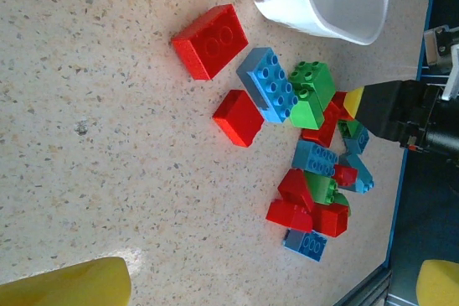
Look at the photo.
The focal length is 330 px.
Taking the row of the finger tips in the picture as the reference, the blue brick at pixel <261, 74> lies above it.
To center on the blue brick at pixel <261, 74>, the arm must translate left.
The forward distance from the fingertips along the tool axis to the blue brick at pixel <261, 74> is 199 mm.
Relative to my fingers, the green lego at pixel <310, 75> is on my right.
